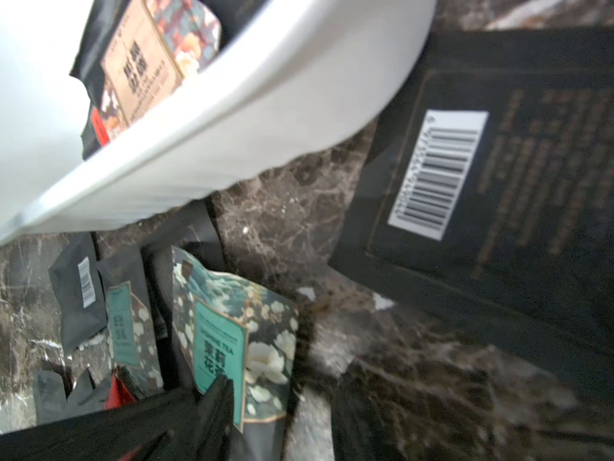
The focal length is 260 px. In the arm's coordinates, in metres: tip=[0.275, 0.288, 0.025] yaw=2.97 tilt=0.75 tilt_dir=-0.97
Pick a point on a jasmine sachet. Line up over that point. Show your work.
Jasmine sachet: at (226, 343)
Spot straight below the gripper: (285, 379)
Offset right in the image ≈ -0.028 m
Offset up in the image ≈ 0.007 m
Image right, in the arm's axes = (cos(yaw), sin(yaw)) = (cos(2.97), sin(2.97)) = (-0.985, 0.171)
Image up, in the arm's axes = (-sin(yaw), cos(yaw)) = (-0.171, -0.985)
Move = offset right * image right + offset up * image up = -0.028 * (-0.985, 0.171) + 0.007 * (-0.171, -0.985) = (0.026, -0.012) m
Target = tip + move = (0.275, 0.288) + (0.026, -0.012) = (0.301, 0.276) m
Length of the move = sqrt(0.026^2 + (-0.012)^2) = 0.029 m
Already lined up (within 0.02 m)? 0.029 >= 0.02, so no
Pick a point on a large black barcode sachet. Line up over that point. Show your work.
Large black barcode sachet: at (512, 179)
Spot straight below the gripper: (285, 379)
Offset right in the image ≈ 0.068 m
Offset up in the image ≈ 0.064 m
Image right, in the arm's axes = (cos(yaw), sin(yaw)) = (cos(2.97), sin(2.97)) = (-0.985, 0.171)
Image up, in the arm's axes = (-sin(yaw), cos(yaw)) = (-0.171, -0.985)
Move = offset right * image right + offset up * image up = 0.068 * (-0.985, 0.171) + 0.064 * (-0.171, -0.985) = (-0.078, -0.051) m
Target = tip + move = (0.275, 0.288) + (-0.078, -0.051) = (0.197, 0.237) m
Length of the move = sqrt((-0.078)^2 + (-0.051)^2) = 0.093 m
Already lined up (within 0.02 m)? 0.093 >= 0.02, so no
